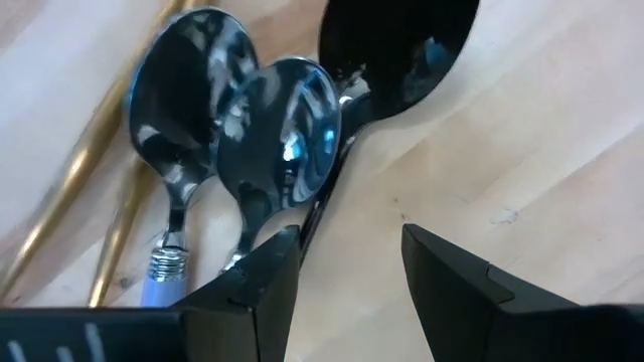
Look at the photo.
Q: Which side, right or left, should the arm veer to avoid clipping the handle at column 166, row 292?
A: right
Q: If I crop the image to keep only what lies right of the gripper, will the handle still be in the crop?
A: no
